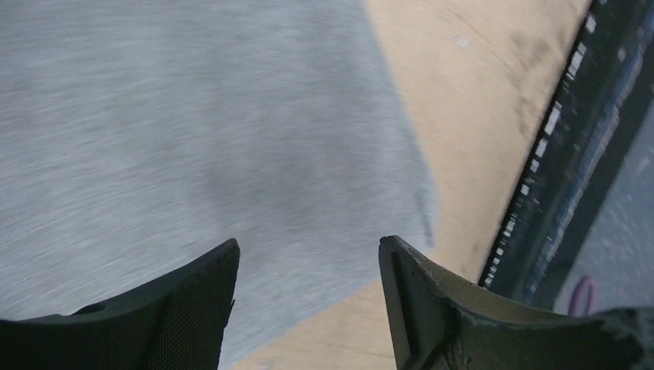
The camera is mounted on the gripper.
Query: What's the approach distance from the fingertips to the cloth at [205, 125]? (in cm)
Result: 5.2 centimeters.
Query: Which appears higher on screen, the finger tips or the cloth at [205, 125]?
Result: The cloth at [205, 125].
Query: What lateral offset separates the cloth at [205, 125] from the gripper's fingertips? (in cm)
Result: 5.5 centimeters left.
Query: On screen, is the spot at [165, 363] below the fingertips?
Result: Yes.
